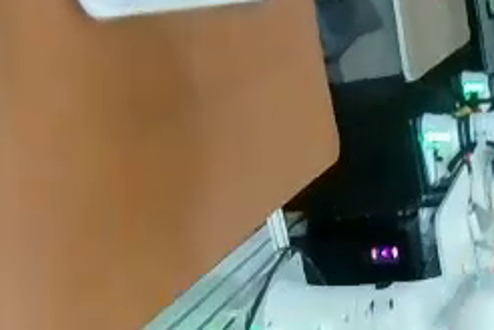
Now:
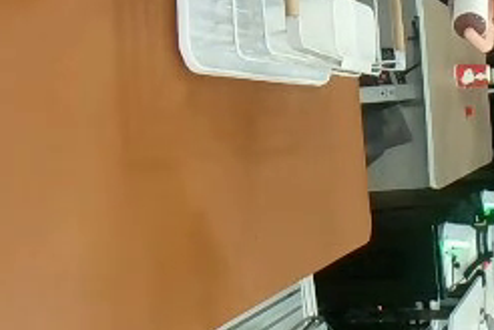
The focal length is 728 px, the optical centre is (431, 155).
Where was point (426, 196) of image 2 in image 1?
[401, 88]
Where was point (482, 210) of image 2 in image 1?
[463, 94]
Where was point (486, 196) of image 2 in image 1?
[466, 77]
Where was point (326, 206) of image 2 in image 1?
[282, 132]
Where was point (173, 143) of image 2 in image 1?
[81, 108]
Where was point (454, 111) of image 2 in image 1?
out of view
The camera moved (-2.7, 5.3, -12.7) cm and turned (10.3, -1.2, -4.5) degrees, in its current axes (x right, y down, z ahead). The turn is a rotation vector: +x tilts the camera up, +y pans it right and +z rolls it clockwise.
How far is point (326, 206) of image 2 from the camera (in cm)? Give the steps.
Same point in image 1: (282, 132)
Lens distortion: small
Corrected for the turn = (282, 132) rotated by (-10.3, 1.2, 4.5) degrees = (294, 252)
Shift in y = 252 - 206 = 46 px
Pixels from centre = 252 - 155 = 97 px
Depth = (focal length * move down - pixels from centre * move ahead) / shift = (728 * 5.3 - 97 * (-12.7)) / 46 = (3858.4 - (-1231.9)) / 46 = 5090.3 / 46 = 110.7 cm
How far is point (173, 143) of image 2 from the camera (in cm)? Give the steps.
Same point in image 1: (81, 108)
Lens distortion: too large to triangulate
Depth by eye ≈ 71.2 cm
